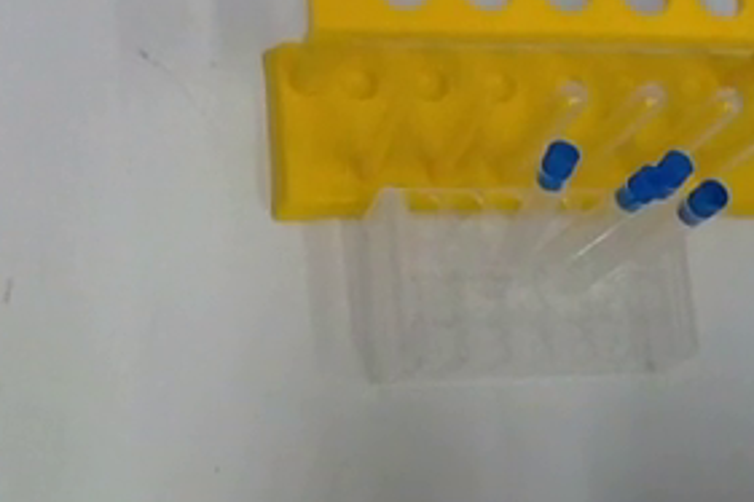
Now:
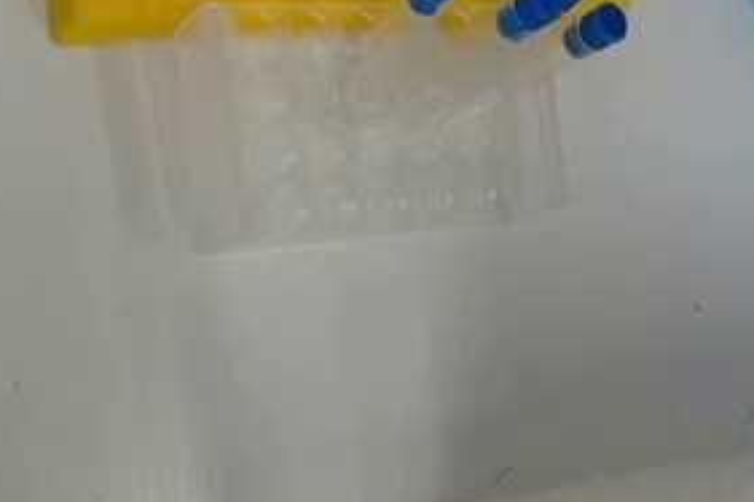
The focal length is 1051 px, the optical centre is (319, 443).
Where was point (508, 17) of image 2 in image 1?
[623, 192]
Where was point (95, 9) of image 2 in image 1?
[304, 194]
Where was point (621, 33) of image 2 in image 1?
[722, 203]
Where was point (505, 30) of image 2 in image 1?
[622, 203]
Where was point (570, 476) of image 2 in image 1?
out of view
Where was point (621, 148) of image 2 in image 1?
out of view
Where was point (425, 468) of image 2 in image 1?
out of view
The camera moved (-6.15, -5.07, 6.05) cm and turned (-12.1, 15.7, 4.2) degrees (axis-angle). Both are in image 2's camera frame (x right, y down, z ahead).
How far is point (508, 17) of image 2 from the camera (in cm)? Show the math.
Match in image 1: (623, 192)
Lens distortion: small
Without the rotation = (623, 192) rotated by (12.1, -15.7, -4.2) degrees = (310, -57)
Parallax in x = 310 - 508 = -198 px
Pixels from centre = 310 - 319 = -9 px
Depth = (focal length * move right - pixels from centre * move ahead) / parallax = (1051 * (-6.15) - (-9) * 6.05) / (-198) = (-6463.65 - (-54.45)) / (-198) = -6409.2 / (-198) = 32.4 cm
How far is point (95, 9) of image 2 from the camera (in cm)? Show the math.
Match in image 1: (304, 194)
Lens distortion: small
Without the rotation = (304, 194) rotated by (12.1, -15.7, -4.2) degrees = (-37, -63)
Parallax in x = -37 - 95 = -132 px
Pixels from centre = -37 - 319 = -356 px
Depth = (focal length * move right - pixels from centre * move ahead) / parallax = (1051 * (-6.15) - (-356) * 6.05) / (-132) = (-6463.65 - (-2153.8)) / (-132) = -4309.85 / (-132) = 32.7 cm
